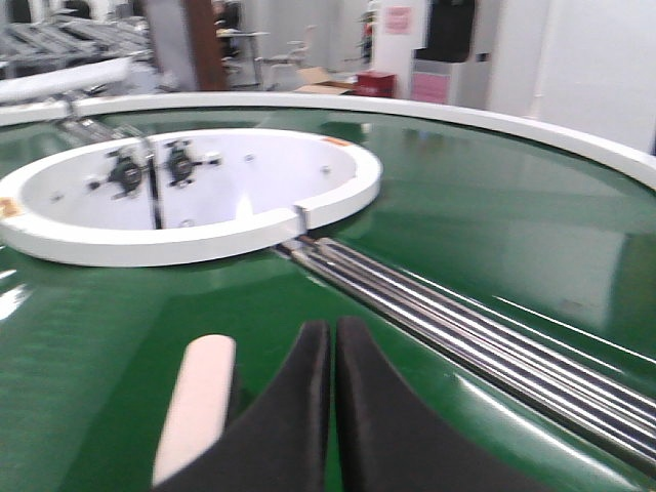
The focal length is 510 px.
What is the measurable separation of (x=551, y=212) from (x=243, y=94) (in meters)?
1.157

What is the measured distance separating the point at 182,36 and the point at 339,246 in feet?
5.356

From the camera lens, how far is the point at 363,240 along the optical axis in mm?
729

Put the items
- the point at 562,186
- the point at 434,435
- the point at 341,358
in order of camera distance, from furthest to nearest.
the point at 562,186 → the point at 341,358 → the point at 434,435

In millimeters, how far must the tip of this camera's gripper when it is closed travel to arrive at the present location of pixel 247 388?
346

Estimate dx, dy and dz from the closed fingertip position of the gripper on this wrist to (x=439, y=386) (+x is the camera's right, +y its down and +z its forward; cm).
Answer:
(9.5, 10.6, 32.1)

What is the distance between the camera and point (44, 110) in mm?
1394

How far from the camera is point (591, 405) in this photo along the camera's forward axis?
411 mm

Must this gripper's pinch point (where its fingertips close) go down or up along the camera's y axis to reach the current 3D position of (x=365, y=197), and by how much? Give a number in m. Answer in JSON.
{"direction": "up", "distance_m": 0.085}

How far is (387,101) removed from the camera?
1.591 m

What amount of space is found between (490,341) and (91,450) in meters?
0.363

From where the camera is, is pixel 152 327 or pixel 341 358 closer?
pixel 341 358

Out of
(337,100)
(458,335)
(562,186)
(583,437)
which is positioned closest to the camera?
(583,437)

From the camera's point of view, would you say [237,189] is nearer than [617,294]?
No

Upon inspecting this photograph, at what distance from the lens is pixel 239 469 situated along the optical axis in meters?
0.068

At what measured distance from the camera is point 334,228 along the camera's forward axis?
0.767 meters

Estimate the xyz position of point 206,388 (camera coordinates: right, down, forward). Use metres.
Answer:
(-0.088, 0.113, 0.360)

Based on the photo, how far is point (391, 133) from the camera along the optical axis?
1342 mm

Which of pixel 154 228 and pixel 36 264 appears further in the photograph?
pixel 154 228

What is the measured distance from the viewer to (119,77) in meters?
1.835

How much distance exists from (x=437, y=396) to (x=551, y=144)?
0.969m

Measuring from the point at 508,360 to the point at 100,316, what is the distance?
417mm

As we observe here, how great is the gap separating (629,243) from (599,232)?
0.146 feet

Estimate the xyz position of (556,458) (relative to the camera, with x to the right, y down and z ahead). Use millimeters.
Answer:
(167, 168, 376)

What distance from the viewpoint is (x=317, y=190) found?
1102mm

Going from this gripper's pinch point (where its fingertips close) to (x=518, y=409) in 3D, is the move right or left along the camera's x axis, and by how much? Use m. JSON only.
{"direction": "right", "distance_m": 0.156}

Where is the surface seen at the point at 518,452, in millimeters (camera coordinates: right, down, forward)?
(141, 166, 380)
